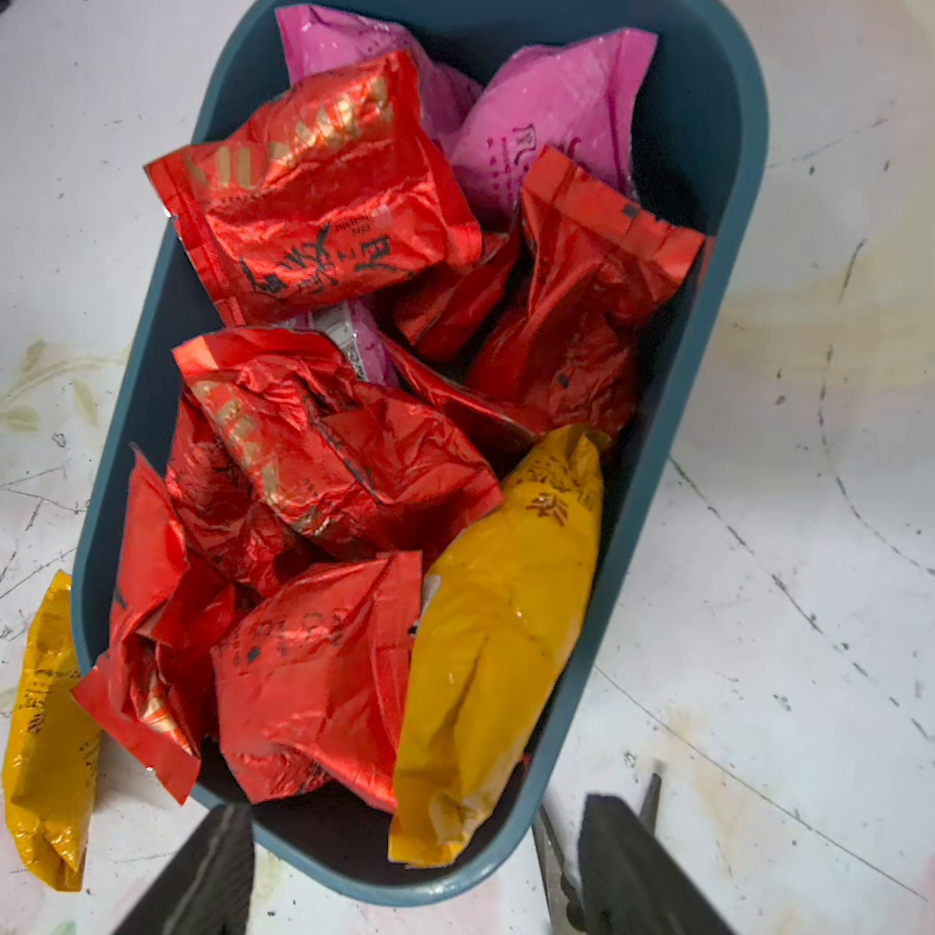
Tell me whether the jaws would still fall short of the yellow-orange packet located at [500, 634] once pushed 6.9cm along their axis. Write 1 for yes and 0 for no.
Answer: 0
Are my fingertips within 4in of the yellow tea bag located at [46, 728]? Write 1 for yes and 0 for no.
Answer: 0
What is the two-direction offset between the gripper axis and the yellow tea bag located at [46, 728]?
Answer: Left: 14.2cm, down: 9.1cm.
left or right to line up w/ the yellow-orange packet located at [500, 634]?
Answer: Right.
